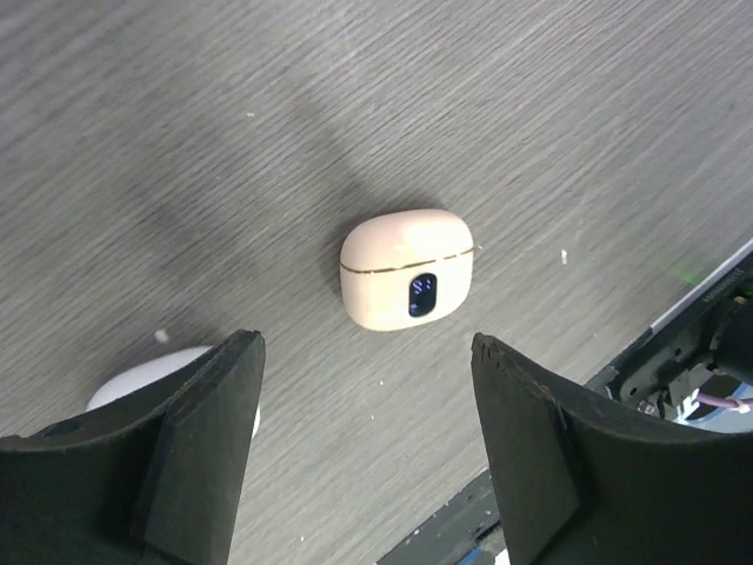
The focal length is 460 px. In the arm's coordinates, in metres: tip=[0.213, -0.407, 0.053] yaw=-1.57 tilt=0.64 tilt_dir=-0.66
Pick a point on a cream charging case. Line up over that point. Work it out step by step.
Cream charging case: at (406, 261)
Going straight down, the gripper lands at: (326, 296)
Gap right in the picture ≈ 0.022 m
Gap up in the picture ≈ 0.019 m
Picture right, in the arm's axes = (cos(yaw), sin(yaw)) = (cos(-1.57), sin(-1.57)) = (0.001, -1.000)
Picture up, in the arm's axes = (-sin(yaw), cos(yaw)) = (1.000, 0.001)
Move = gap right × picture right + gap up × picture up = 0.022 × (0.001, -1.000) + 0.019 × (1.000, 0.001) = (0.019, -0.022) m
Goal = tip + move = (0.213, -0.407) + (0.019, -0.022) = (0.232, -0.429) m
Length of the move = √(0.019² + (-0.022)²) = 0.029 m
Already lined up (within 0.02 m)? 0.029 ≥ 0.02, so no
